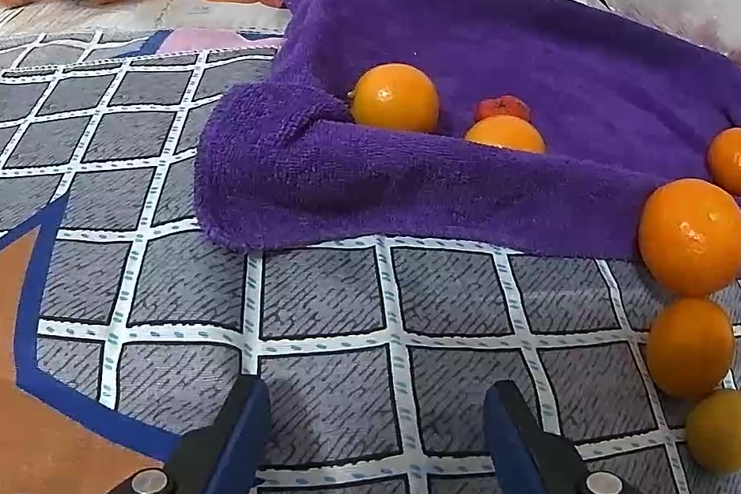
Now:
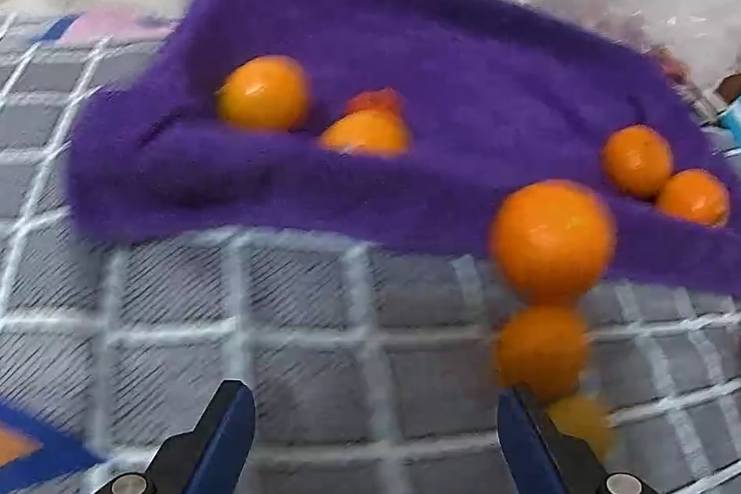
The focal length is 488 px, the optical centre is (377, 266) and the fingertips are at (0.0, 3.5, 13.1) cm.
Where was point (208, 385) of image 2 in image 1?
[367, 396]
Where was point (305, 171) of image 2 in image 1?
[454, 173]
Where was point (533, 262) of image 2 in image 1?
[679, 258]
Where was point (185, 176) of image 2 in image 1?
[331, 179]
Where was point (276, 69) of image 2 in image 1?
[403, 75]
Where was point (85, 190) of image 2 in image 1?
[219, 197]
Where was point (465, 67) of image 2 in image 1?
[568, 76]
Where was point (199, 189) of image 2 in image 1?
[343, 193]
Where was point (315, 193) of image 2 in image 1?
[461, 196]
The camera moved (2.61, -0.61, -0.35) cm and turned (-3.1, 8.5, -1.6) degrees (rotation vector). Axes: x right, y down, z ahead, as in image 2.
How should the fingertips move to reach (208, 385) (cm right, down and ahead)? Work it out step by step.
Same point in image 1: (367, 396)
Lens distortion: too large to triangulate
Depth by eye ≈ 12.8 cm
Right of the camera ≈ -4.7 cm
Down from the camera ≈ 3.3 cm
From the fingertips = (right, down, depth) − fingertips = (-4.7, 3.3, 12.8) − (0.0, 3.5, 13.1) = (-4.7, -0.2, -0.3) cm
Would the fingertips close on that exact spot? maybe
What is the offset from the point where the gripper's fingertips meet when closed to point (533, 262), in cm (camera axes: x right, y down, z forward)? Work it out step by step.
Same point in image 1: (679, 258)
Lens distortion: too large to triangulate
Depth by eye ≈ 14.7 cm
Right of the camera ≈ 4.9 cm
Down from the camera ≈ -0.1 cm
From the fingertips = (right, down, depth) − fingertips = (4.9, -0.1, 14.7) − (0.0, 3.5, 13.1) = (4.9, -3.6, 1.6) cm
Would the fingertips close on that exact spot? no
